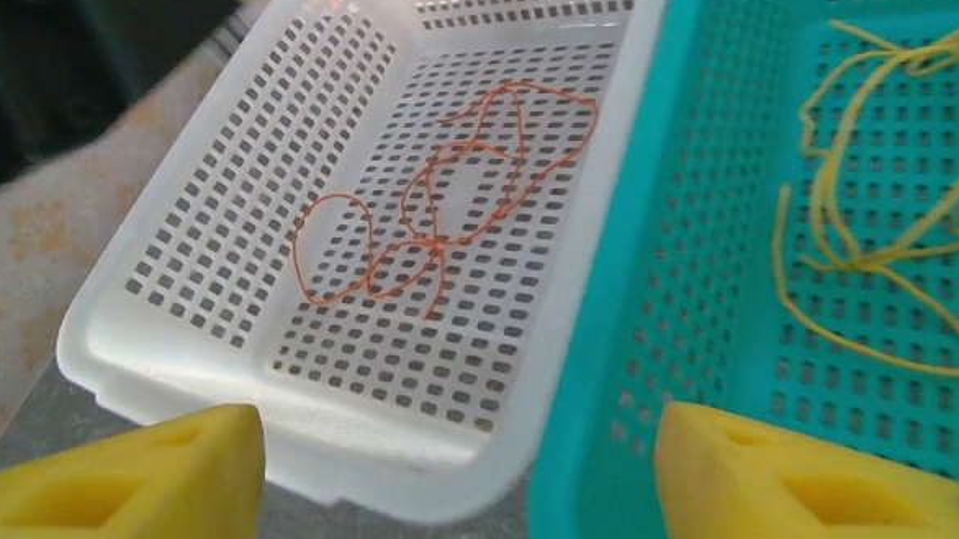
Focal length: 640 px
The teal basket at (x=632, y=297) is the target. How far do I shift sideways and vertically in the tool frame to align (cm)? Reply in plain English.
It's 5.6 cm to the right and 4.9 cm down.

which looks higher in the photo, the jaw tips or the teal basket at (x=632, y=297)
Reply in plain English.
In the photo, the teal basket at (x=632, y=297) appears higher than the jaw tips.

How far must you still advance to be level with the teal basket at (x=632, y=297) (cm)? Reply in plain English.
Roughly 10.3 cm.

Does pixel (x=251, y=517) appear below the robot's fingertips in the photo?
Yes.

